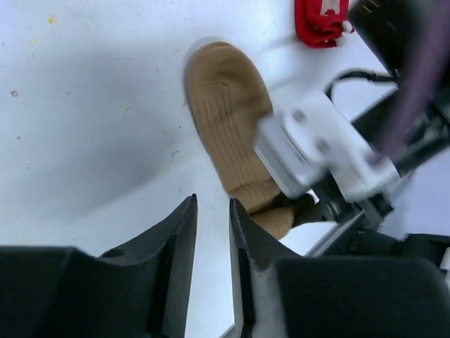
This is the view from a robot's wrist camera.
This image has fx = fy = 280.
Left/right offset of the tan sock with respect to the end effector? Use mm. Answer in JSON. Count right as positive.
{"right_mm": 9}

How far ahead along the tool axis is the tan sock from the TCP? Use mm. Answer in JSON.
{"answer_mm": 111}

